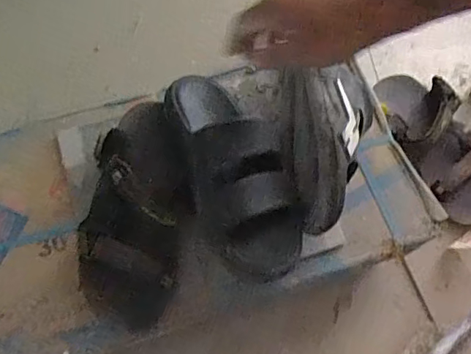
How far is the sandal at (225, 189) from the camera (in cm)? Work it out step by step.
Opposite edges: (208, 77), (269, 280)
True size ≈ 23.5 cm
Size in the image = √((269 − 208)² + (280 − 77)²) = 212 px
Focal length ≈ 480 px
Depth = focal length × true size / size in the image = 480 × 23.5 / 212 = 53.2 cm
